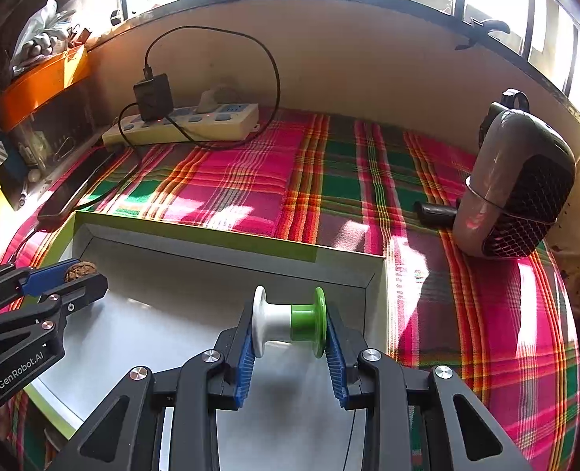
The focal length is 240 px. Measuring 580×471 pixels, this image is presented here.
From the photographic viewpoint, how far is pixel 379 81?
0.29 m

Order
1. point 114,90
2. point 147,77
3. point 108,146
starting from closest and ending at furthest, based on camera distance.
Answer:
point 147,77, point 108,146, point 114,90

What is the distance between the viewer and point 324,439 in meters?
0.09

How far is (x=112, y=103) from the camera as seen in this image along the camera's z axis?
35.7 cm

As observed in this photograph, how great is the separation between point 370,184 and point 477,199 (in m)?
0.11

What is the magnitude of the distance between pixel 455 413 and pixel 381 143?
1.023ft

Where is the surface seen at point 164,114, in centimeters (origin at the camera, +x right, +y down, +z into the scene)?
(-18.3, -18.1, 29.2)

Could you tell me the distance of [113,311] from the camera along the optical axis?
13.1cm

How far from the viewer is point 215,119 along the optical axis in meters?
0.27

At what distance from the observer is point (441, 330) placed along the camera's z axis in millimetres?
131

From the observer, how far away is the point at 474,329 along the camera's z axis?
129 millimetres

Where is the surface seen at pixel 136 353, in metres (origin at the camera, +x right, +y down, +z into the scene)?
(-0.095, 0.071, 0.115)

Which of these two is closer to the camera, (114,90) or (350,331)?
(350,331)

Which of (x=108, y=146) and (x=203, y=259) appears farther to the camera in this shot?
(x=108, y=146)

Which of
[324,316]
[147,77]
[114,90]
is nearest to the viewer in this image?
[324,316]

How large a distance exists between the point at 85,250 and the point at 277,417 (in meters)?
0.21

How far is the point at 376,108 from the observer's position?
12.75 inches

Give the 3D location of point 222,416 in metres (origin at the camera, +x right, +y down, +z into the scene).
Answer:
(-0.036, 0.095, 0.098)

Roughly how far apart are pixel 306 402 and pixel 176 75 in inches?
18.57

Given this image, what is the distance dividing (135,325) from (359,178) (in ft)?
0.76

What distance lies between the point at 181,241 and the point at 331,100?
12.32 inches

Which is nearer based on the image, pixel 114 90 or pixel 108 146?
pixel 108 146

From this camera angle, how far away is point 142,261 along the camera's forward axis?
0.16m
